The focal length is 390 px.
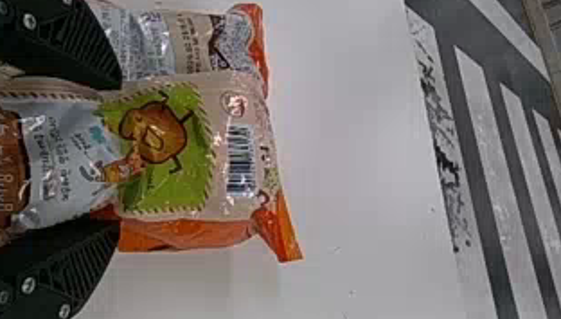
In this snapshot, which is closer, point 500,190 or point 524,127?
point 500,190

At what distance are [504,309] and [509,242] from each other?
1.822 ft

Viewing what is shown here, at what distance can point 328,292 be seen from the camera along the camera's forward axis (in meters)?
0.311

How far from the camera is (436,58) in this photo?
2.847 meters

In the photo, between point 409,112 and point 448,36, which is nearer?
point 409,112

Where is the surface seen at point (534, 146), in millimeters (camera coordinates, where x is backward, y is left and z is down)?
(-4095, -2519, -129)

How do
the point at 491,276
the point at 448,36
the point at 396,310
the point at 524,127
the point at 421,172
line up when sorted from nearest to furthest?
the point at 396,310
the point at 421,172
the point at 491,276
the point at 448,36
the point at 524,127

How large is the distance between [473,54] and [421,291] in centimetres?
362.5

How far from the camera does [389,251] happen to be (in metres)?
0.383

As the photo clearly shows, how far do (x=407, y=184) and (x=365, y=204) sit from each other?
3.47 inches

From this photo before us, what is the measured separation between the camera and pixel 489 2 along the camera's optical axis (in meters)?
4.556

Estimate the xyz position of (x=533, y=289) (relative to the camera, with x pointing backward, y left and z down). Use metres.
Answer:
(-2.889, -1.753, 0.903)

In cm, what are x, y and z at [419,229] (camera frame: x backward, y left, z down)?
(-43.5, -14.8, 7.5)

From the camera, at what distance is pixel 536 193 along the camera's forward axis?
143.70 inches

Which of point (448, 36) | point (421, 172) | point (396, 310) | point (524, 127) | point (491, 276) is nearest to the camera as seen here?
point (396, 310)

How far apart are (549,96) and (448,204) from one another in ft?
13.481

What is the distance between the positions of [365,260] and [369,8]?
0.324 meters

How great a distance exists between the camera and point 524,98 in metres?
4.364

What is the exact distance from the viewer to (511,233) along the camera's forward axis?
9.590ft

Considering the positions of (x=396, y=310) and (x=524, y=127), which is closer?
(x=396, y=310)

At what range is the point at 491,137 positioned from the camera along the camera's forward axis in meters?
3.213

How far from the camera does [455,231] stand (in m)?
2.304

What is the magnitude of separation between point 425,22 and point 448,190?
128.1 cm
